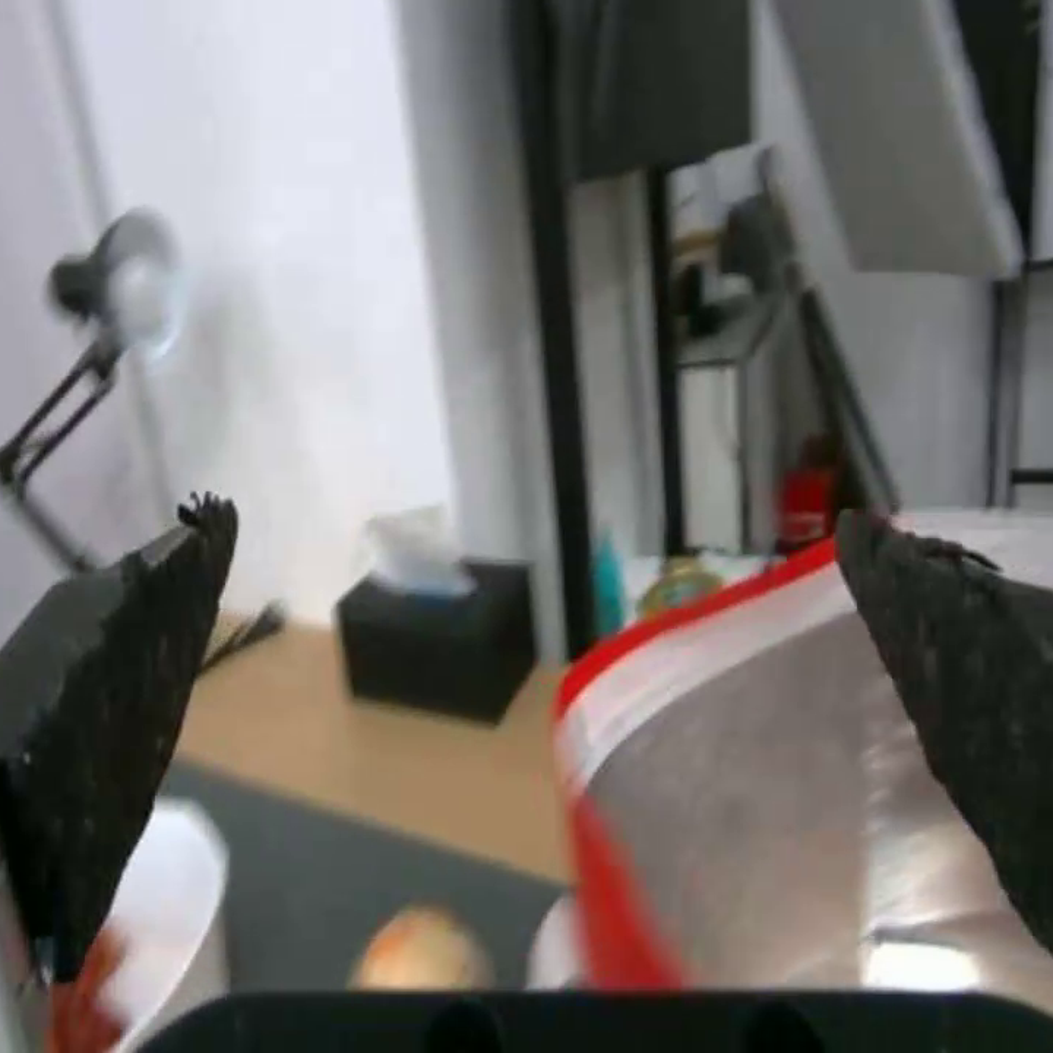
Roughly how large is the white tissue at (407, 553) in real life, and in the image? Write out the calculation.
Physical size ≈ 10.6 cm
Edge pixels: (368, 556), (459, 551)
Apparent size = √((459 - 368)² + (556 - 551)²) = 91 px
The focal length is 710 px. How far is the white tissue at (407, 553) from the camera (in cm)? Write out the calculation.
Depth = focal length × physical size / apparent size = 710 × 10.6 / 91 = 82.7 cm
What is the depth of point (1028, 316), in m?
2.258
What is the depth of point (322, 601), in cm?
102.5
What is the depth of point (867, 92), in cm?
139.5
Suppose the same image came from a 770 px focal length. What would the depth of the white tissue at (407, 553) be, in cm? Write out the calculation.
Depth = focal length × physical size / apparent size = 770 × 10.6 / 91 = 89.7 cm
